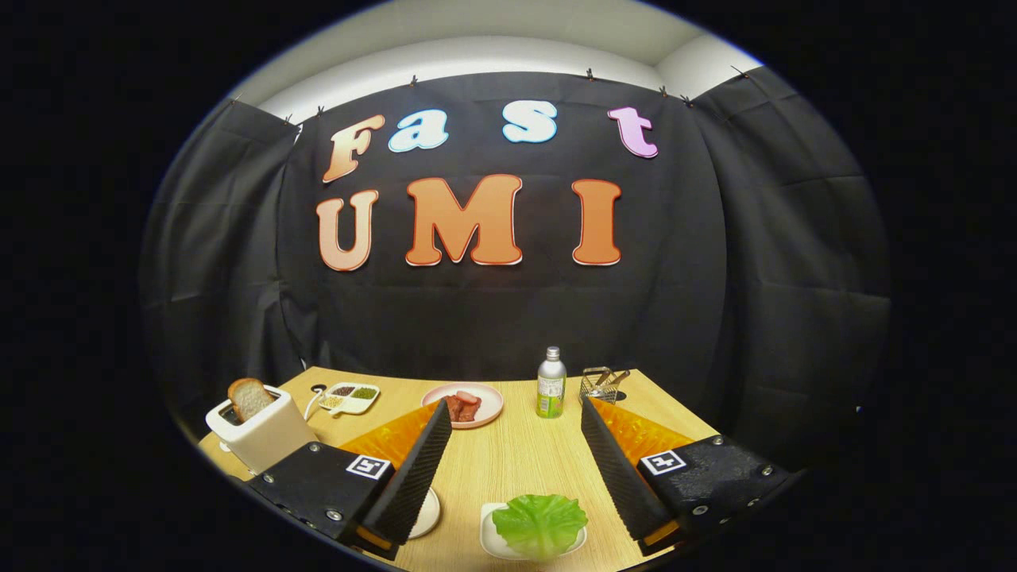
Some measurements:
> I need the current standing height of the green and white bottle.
about 18.2 cm
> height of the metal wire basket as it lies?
about 10.9 cm
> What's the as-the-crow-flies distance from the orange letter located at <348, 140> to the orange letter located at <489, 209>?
about 77.9 cm
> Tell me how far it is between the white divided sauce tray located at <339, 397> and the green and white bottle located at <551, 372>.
about 56.6 cm
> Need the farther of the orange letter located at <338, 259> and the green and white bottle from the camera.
the orange letter
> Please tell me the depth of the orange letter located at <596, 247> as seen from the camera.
about 77.0 cm
